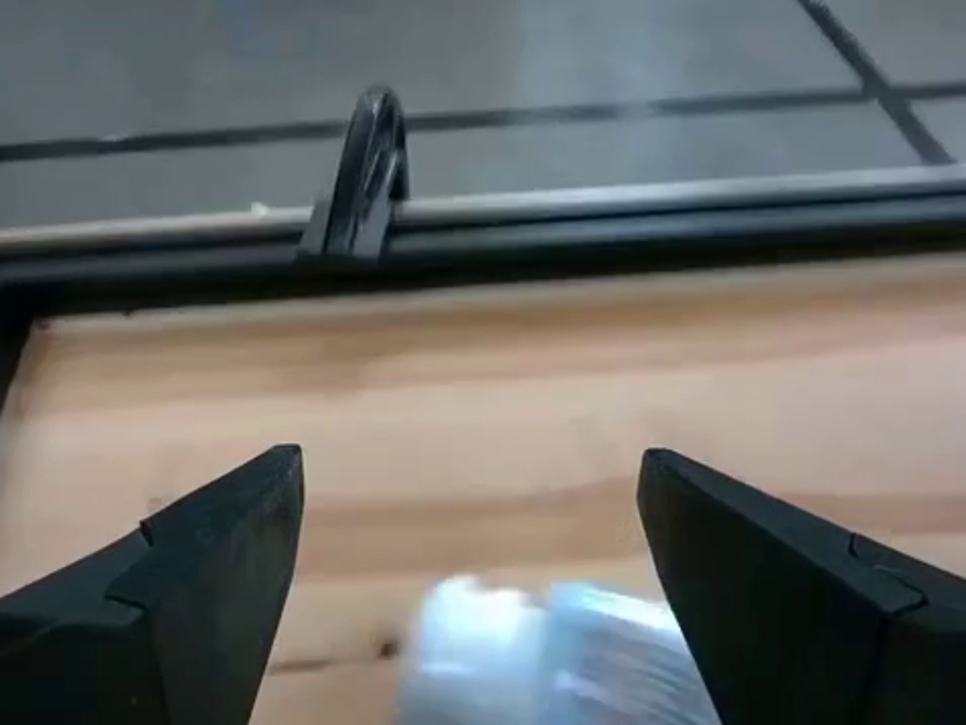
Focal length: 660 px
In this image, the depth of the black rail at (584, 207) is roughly 220 mm.
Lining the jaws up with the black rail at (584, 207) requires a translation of 43 mm right and 30 mm up.
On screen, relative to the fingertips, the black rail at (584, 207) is higher.
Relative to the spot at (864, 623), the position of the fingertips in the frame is higher.
